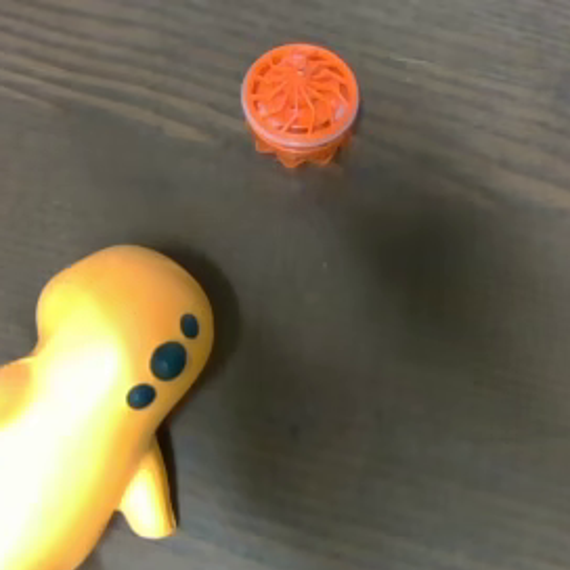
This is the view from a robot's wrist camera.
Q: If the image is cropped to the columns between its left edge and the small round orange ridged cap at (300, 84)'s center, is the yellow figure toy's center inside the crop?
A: yes
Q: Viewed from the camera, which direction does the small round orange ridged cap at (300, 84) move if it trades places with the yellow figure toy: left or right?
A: left
